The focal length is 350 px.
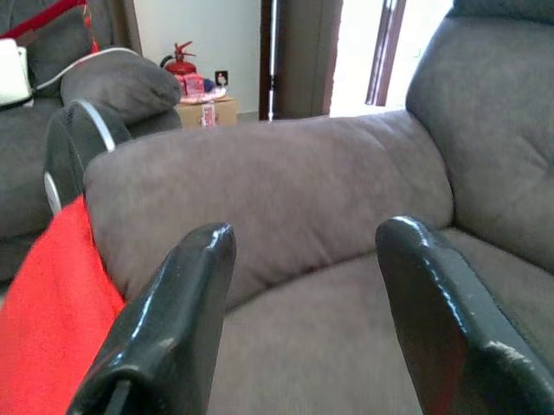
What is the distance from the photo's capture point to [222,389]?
1.161ft

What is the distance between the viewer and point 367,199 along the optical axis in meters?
0.529

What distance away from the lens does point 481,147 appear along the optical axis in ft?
1.861

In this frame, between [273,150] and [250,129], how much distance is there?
0.228 feet

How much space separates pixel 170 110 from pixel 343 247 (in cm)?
67.3

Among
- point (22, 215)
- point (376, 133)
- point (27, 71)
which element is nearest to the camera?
point (376, 133)

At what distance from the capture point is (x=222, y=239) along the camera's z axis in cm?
9.0

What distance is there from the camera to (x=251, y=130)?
0.544 metres

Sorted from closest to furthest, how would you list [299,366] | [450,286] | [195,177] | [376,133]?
[450,286] → [299,366] → [195,177] → [376,133]

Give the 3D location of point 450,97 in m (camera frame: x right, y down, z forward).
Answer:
(0.305, -0.186, 0.613)

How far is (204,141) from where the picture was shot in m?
0.498

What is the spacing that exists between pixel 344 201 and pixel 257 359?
0.245 m

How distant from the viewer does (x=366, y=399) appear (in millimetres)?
322

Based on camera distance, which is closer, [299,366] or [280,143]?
[299,366]

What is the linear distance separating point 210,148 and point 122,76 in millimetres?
569

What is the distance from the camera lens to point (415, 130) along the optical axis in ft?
2.144

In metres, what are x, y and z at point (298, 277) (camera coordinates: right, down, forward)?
(0.029, 0.101, 0.474)

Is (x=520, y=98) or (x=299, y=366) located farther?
(x=520, y=98)

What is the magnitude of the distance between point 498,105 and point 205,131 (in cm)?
46.2

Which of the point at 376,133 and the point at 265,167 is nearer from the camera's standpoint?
the point at 265,167

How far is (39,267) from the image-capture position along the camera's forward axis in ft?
1.395

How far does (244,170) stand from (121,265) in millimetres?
188

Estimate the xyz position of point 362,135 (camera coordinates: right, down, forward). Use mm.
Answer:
(147, -117, 603)
